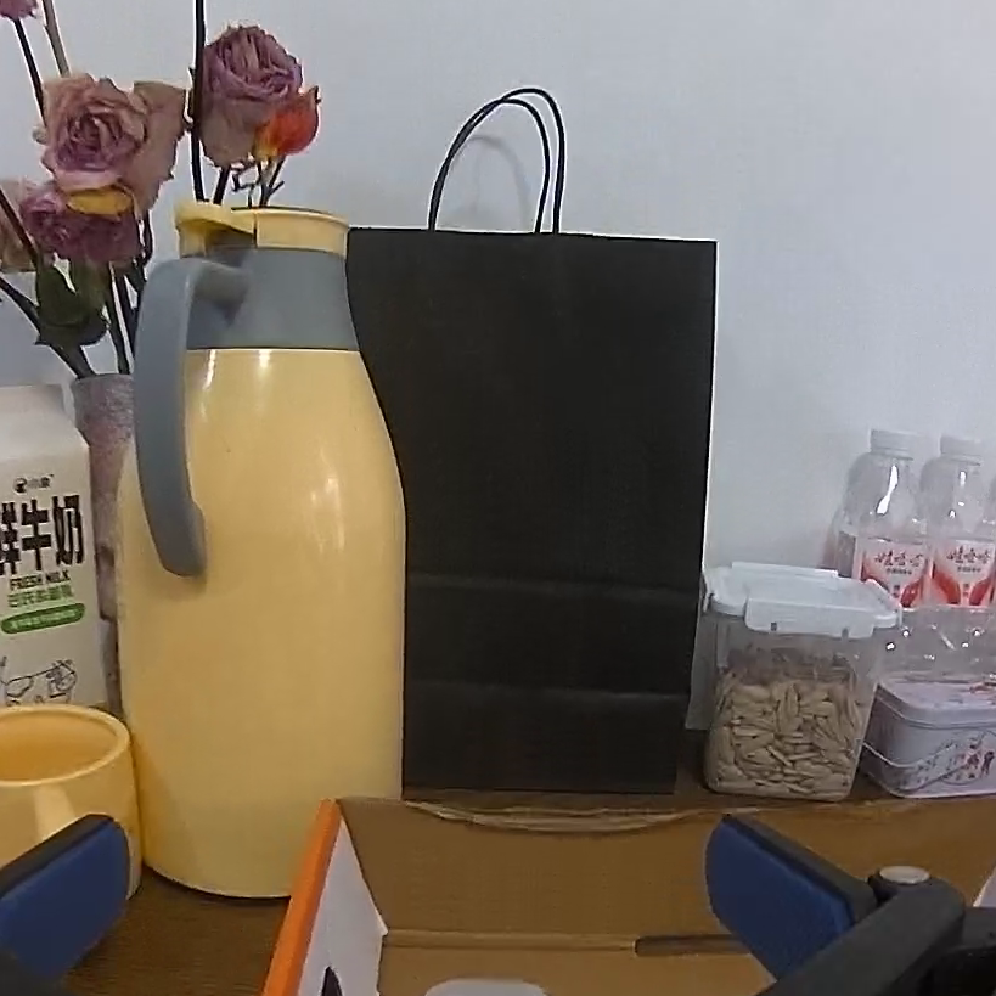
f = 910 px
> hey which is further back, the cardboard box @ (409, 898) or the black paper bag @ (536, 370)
black paper bag
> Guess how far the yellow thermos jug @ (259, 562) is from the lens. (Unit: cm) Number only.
37.5
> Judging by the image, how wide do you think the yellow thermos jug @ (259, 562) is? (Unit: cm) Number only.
13.0
